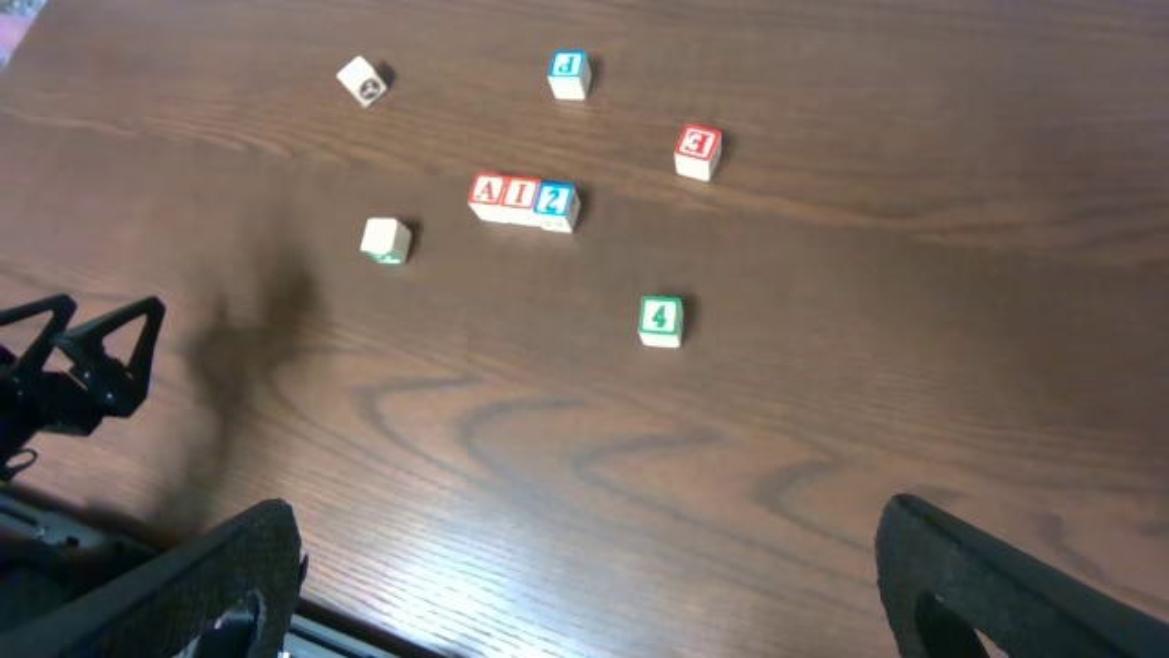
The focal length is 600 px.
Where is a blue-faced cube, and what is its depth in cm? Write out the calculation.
Location: (558, 201)
Endpoints: (558, 181), (558, 231)
Apparent size = 231 - 181 = 50 px
Real size ~ 4.1 cm
Depth = focal length * real size / apparent size = 600 * 4.1 / 50 = 49.2 cm
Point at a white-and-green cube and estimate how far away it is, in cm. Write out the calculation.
Location: (660, 329)
Endpoints: (661, 297), (661, 346)
Apparent size = 346 - 297 = 49 px
Real size ~ 3.7 cm
Depth = focal length * real size / apparent size = 600 * 3.7 / 49 = 45.3 cm
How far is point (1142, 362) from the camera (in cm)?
38.9
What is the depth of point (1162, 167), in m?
0.425
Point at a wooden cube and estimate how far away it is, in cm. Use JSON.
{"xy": [358, 75], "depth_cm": 58.8}
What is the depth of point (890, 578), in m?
0.090
